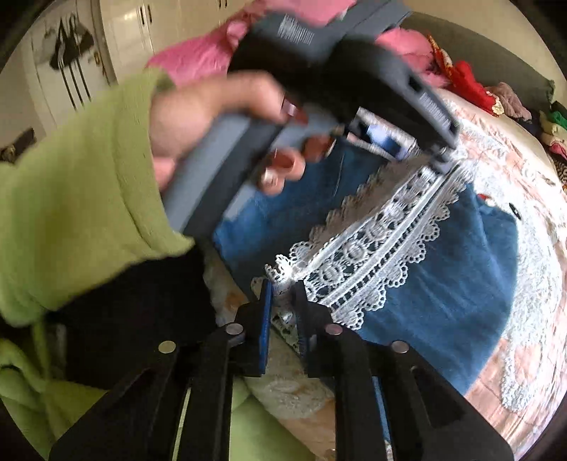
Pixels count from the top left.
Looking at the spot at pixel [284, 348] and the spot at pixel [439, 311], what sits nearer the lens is the spot at pixel [439, 311].
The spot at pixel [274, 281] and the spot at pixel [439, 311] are 11 cm apart.
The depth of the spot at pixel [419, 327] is 10 cm.
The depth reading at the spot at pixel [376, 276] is 12 cm.
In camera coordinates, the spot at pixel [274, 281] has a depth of 12 cm.
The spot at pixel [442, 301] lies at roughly 11 cm from the camera.
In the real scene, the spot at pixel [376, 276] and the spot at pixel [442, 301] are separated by 5 cm, point to point.
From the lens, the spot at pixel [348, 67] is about 7 cm away.
